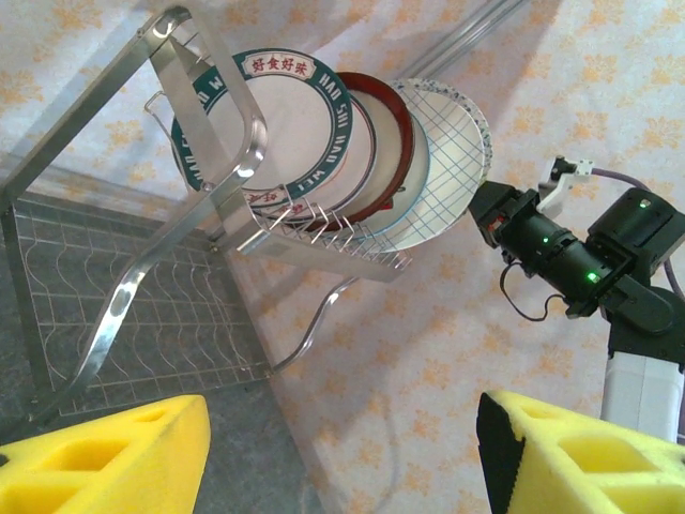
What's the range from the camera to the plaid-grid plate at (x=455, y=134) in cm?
55.4 cm
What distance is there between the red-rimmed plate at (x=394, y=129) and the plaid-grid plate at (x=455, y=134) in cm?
11.9 cm
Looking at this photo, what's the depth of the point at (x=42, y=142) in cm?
45.1 cm
